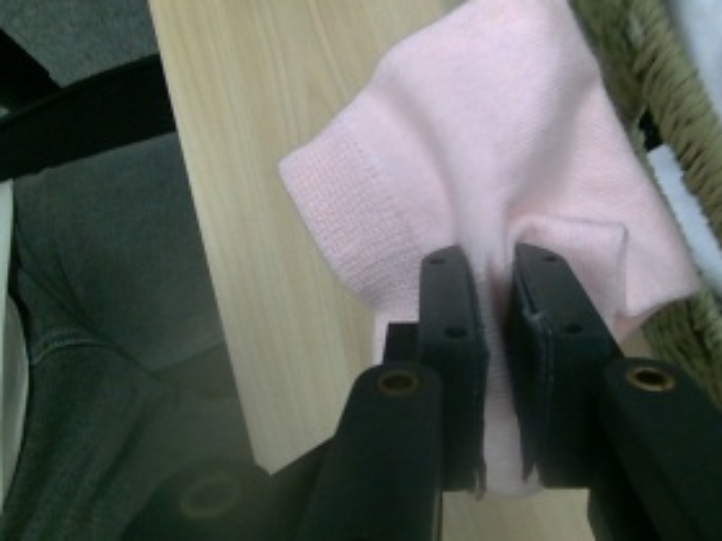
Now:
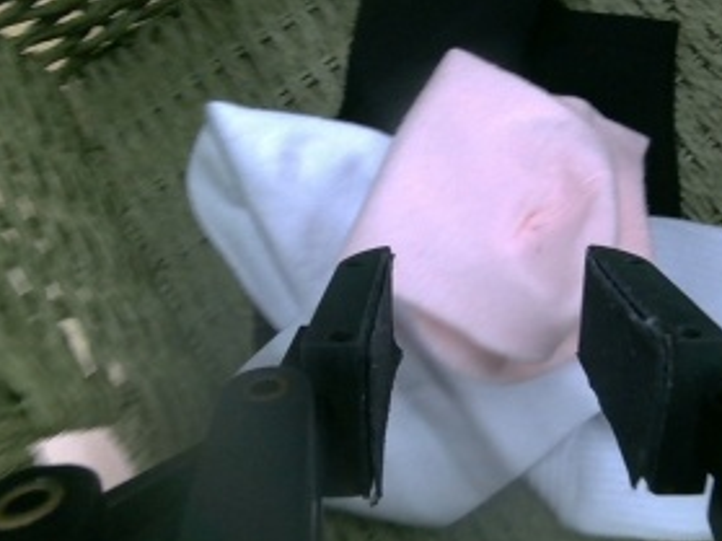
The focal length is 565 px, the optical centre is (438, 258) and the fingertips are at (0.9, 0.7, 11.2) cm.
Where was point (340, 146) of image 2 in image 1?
out of view
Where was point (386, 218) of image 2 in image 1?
out of view
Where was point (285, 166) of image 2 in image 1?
[718, 0]
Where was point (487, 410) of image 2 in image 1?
out of view
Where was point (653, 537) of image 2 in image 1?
out of view
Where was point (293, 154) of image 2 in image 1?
out of view
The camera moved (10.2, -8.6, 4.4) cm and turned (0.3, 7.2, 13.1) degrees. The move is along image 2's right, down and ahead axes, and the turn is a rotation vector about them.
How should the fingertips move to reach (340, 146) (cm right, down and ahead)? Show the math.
Match in image 1: out of view, so can't triangulate
Depth ≈ 18.1 cm
Right of the camera = (x - centre x) × depth / focal length = (340 - 438) × 18.1 / 565 = -3.1 cm
Down from the camera = (y - centre y) × depth / focal length = (146 - 258) × 18.1 / 565 = -3.6 cm
From the fingertips = (right, down, depth) - fingertips = (-3.1, -3.6, 18.1) - (0.9, 0.7, 11.2) = (-4.0, -4.3, 6.9) cm
Between the fingers? no
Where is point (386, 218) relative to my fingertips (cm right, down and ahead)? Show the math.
Match in image 1: out of view, so can't triangulate
Depth ≈ 14.9 cm
Right of the camera = (x - centre x) × depth / focal length = (386 - 438) × 14.9 / 565 = -1.4 cm
Down from the camera = (y - centre y) × depth / focal length = (218 - 258) × 14.9 / 565 = -1.1 cm
From the fingertips = (right, down, depth) - fingertips = (-1.4, -1.1, 14.9) - (0.9, 0.7, 11.2) = (-2.3, -1.8, 3.7) cm
Between the fingers? no
